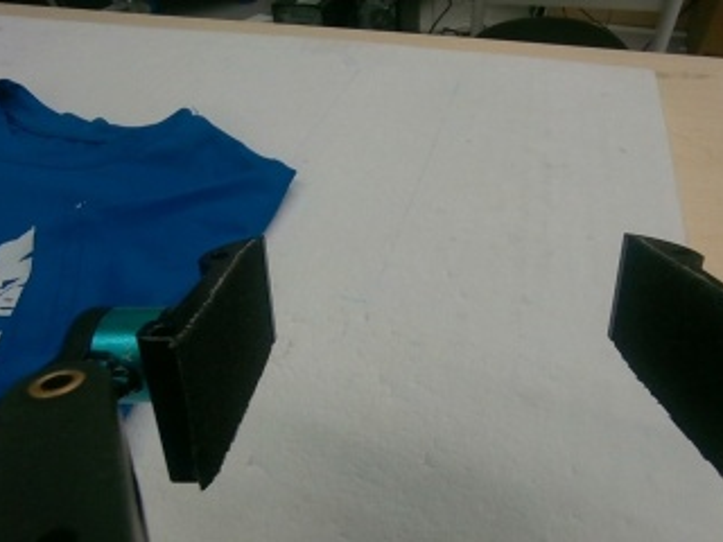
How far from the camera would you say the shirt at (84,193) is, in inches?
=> 10 inches
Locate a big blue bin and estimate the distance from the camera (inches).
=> no big blue bin visible
